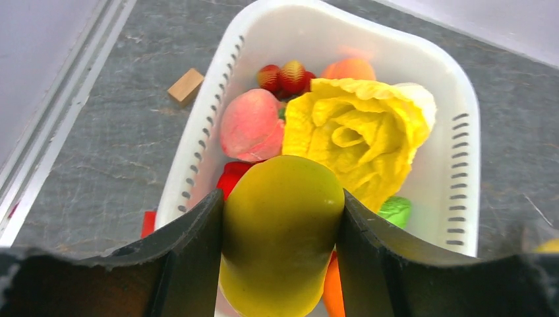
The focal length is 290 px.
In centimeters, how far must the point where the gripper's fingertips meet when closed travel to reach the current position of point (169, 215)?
12.3

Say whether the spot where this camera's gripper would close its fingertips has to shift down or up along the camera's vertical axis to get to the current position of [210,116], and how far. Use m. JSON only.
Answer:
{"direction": "up", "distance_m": 0.058}

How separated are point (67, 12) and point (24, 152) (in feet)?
0.684

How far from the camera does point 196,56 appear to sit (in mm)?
431

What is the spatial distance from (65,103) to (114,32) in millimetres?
126

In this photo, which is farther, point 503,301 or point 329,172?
point 329,172

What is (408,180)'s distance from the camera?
37.0cm

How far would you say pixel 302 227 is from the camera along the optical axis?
0.114 metres

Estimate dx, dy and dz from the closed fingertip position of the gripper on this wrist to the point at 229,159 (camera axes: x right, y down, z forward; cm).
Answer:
(-6.0, -1.8, 17.0)

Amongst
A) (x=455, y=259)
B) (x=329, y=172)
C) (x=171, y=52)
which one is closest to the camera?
(x=455, y=259)

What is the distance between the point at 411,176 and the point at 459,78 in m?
0.128

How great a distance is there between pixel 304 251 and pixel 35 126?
429mm

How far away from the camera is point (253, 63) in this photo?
353 millimetres

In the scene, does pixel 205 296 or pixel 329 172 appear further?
pixel 329 172

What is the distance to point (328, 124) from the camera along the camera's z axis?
281 mm

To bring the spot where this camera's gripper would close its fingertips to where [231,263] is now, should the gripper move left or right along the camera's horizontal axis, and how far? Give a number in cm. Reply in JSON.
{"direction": "left", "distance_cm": 2.2}

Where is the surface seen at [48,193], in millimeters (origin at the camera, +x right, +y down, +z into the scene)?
(-289, 42, 345)

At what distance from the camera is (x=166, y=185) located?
0.237 m

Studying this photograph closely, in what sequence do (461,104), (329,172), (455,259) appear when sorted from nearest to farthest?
(455,259) → (329,172) → (461,104)

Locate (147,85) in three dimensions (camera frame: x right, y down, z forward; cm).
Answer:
(-19.6, -10.5, 40.5)

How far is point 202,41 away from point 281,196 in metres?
0.401

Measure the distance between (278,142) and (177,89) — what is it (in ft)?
0.636

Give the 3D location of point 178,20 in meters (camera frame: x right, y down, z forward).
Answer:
(-0.165, -0.217, 0.443)

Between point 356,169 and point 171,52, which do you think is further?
point 171,52

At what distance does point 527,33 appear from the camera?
0.550 metres

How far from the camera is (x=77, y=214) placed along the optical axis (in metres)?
0.345

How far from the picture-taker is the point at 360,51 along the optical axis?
0.357m
